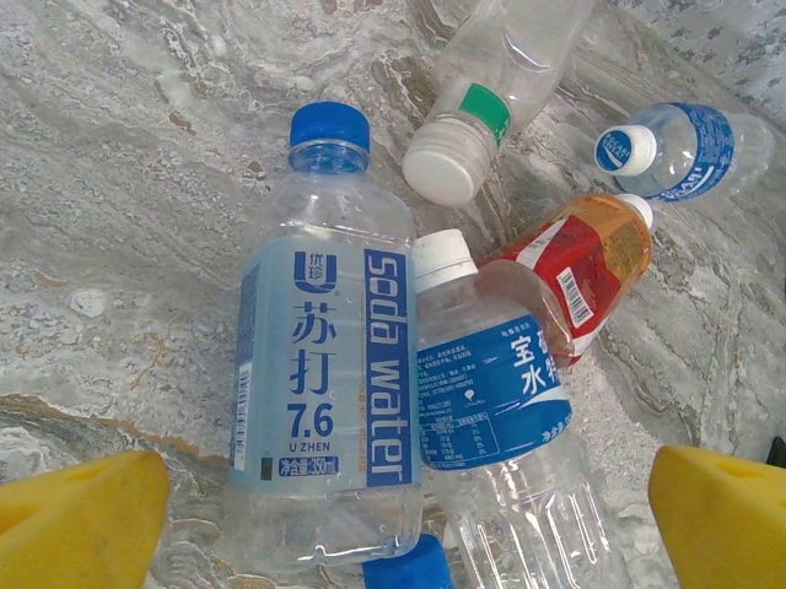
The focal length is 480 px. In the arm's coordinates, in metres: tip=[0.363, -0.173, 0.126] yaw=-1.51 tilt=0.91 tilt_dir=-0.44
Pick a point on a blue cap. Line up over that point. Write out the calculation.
Blue cap: at (412, 568)
Going straight down, the gripper lands at: (311, 469)
Gap right in the picture ≈ 0.045 m
Gap up in the picture ≈ -0.033 m
Picture right, in the arm's axes = (cos(yaw), sin(yaw)) = (cos(-1.51), sin(-1.51)) = (0.061, -0.998)
Picture up, in the arm's axes = (-sin(yaw), cos(yaw)) = (0.998, 0.061)
Move = gap right * picture right + gap up * picture up = 0.045 * (0.061, -0.998) + (-0.033) * (0.998, 0.061) = (-0.030, -0.047) m
Goal = tip + move = (0.363, -0.173) + (-0.030, -0.047) = (0.333, -0.220) m
Length of the move = sqrt((-0.030)^2 + (-0.047)^2) = 0.056 m
Lined up already (within 0.02 m)? 0.056 >= 0.02, so no
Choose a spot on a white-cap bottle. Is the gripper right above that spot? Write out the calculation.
White-cap bottle: at (491, 393)
Going straight down, the gripper lands at: (311, 469)
Gap right in the picture ≈ 0.064 m
Gap up in the picture ≈ 0.024 m
Picture right, in the arm's axes = (cos(yaw), sin(yaw)) = (cos(-1.51), sin(-1.51)) = (0.061, -0.998)
Picture up, in the arm's axes = (-sin(yaw), cos(yaw)) = (0.998, 0.061)
Move = gap right * picture right + gap up * picture up = 0.064 * (0.061, -0.998) + 0.024 * (0.998, 0.061) = (0.028, -0.062) m
Goal = tip + move = (0.363, -0.173) + (0.028, -0.062) = (0.391, -0.235) m
Length of the move = sqrt(0.028^2 + (-0.062)^2) = 0.068 m
Lined up (within 0.02 m)? 0.068 >= 0.02, so no
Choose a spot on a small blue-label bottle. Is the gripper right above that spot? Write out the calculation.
Small blue-label bottle: at (676, 147)
Going straight down, the gripper lands at: (311, 469)
Gap right in the picture ≈ 0.224 m
Gap up in the picture ≈ 0.183 m
Picture right, in the arm's axes = (cos(yaw), sin(yaw)) = (cos(-1.51), sin(-1.51)) = (0.061, -0.998)
Picture up, in the arm's axes = (-sin(yaw), cos(yaw)) = (0.998, 0.061)
Move = gap right * picture right + gap up * picture up = 0.224 * (0.061, -0.998) + 0.183 * (0.998, 0.061) = (0.196, -0.212) m
Goal = tip + move = (0.363, -0.173) + (0.196, -0.212) = (0.559, -0.385) m
Length of the move = sqrt(0.196^2 + (-0.212)^2) = 0.289 m
Lined up (within 0.02 m)? 0.289 >= 0.02, so no
